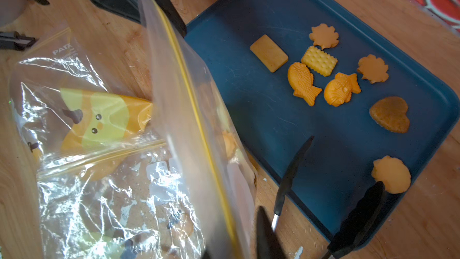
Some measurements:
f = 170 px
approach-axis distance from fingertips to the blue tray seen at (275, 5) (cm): 29.9
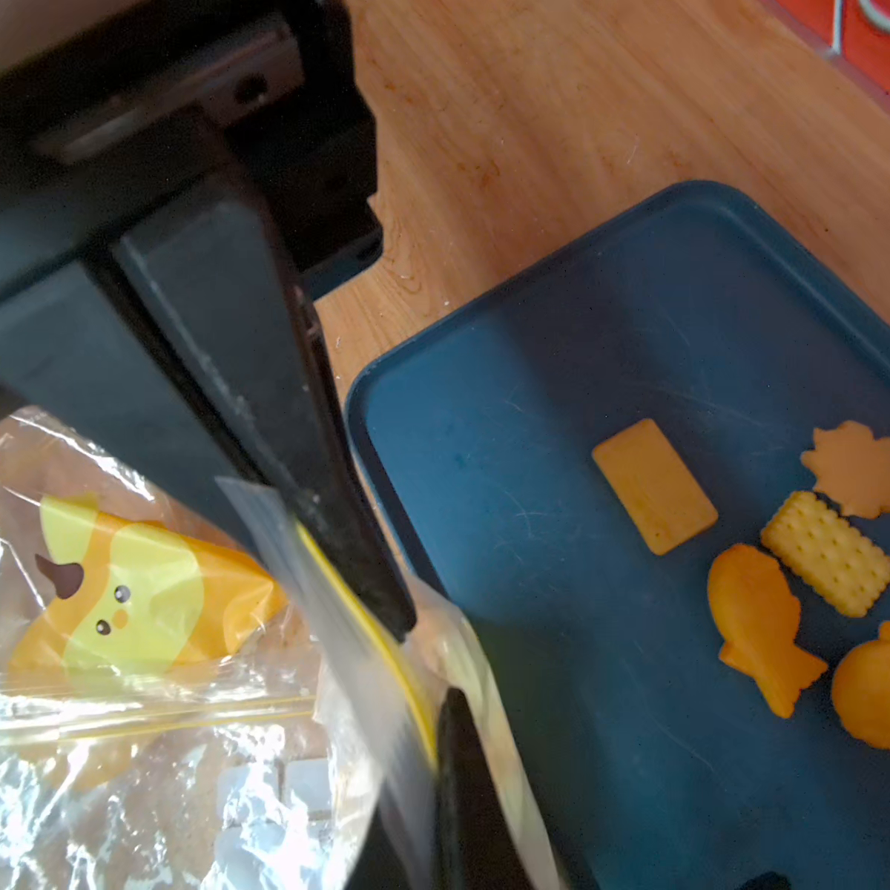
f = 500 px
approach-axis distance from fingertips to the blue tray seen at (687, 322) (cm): 21.5
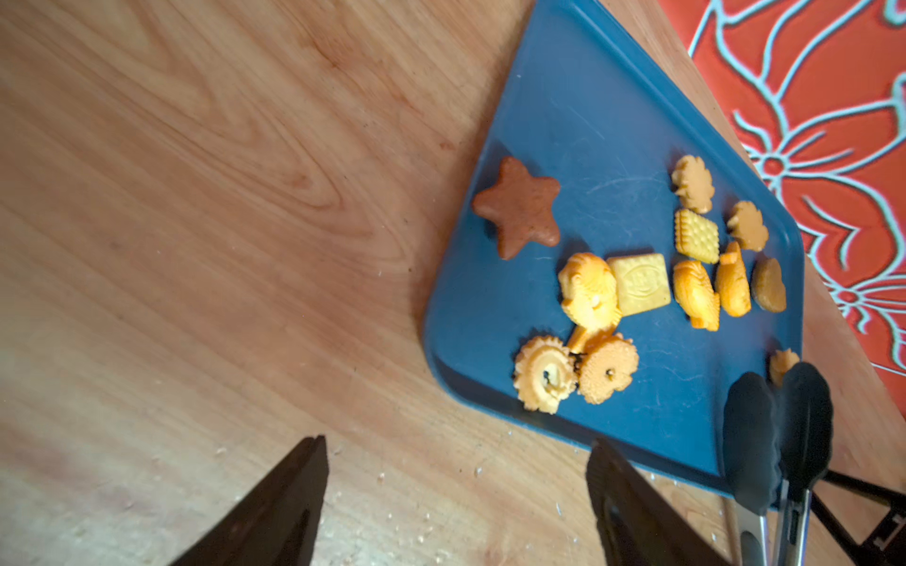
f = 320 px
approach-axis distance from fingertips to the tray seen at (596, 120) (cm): 18.8
